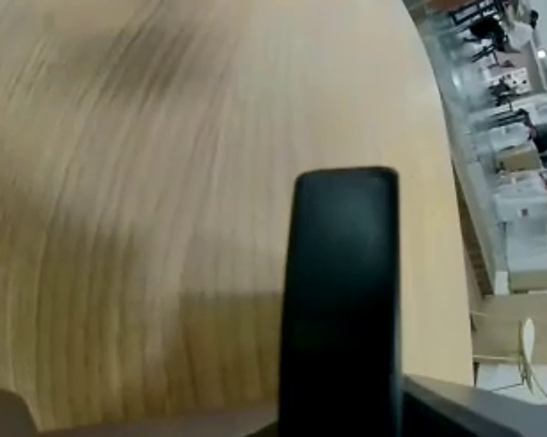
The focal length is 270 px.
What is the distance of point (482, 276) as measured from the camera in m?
1.448

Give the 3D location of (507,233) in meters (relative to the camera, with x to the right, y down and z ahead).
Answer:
(2.103, 0.110, 1.820)

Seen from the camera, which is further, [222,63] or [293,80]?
[293,80]

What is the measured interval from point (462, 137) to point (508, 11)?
3080 millimetres

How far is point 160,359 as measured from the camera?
0.096m

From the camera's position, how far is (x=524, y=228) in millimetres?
1691

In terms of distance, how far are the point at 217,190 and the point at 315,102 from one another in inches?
3.79

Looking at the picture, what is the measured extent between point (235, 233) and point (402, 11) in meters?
0.489

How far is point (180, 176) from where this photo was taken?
0.114 meters

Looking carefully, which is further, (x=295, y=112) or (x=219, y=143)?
(x=295, y=112)

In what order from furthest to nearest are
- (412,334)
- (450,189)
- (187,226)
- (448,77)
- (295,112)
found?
(448,77) → (450,189) → (412,334) → (295,112) → (187,226)

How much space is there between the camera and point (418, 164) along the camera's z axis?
0.869 ft

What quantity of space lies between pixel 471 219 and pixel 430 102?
4.570 feet

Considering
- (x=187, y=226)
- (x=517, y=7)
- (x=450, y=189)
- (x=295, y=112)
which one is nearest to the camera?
(x=187, y=226)

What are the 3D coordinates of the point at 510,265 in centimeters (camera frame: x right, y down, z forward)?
(188.2, 37.5, 156.9)

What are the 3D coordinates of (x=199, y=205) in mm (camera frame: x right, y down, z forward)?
(-30, -6, 117)

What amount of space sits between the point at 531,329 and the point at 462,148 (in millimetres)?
1256

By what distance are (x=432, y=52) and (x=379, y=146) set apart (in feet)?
5.973

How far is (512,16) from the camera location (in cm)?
223.0

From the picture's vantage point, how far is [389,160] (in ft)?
0.729

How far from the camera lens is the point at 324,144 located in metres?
0.170

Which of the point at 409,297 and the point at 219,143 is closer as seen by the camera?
the point at 219,143

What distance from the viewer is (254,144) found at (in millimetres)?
138
